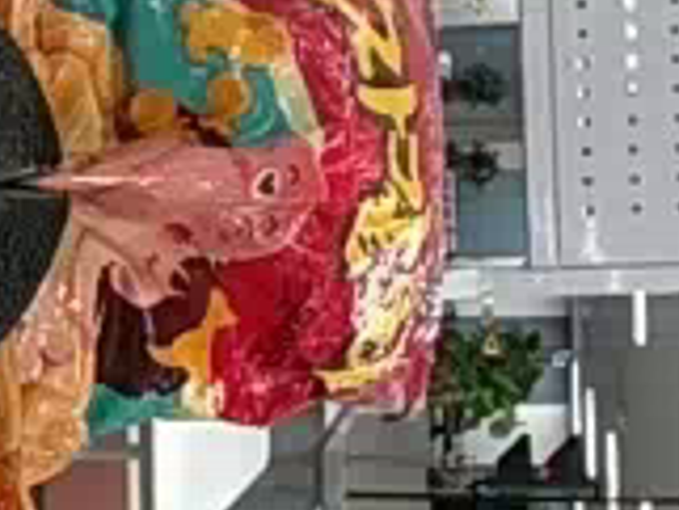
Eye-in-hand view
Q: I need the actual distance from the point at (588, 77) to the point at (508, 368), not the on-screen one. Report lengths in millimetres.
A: Approximately 7756 millimetres.
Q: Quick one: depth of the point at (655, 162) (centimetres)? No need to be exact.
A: 49 centimetres from the camera.
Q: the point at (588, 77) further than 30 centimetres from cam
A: yes
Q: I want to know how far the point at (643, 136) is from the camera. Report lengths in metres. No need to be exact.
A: Depth: 0.49 metres.
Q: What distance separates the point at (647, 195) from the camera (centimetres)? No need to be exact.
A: About 49 centimetres.
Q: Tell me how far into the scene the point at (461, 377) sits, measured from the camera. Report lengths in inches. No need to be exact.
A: Somewhere near 319 inches.
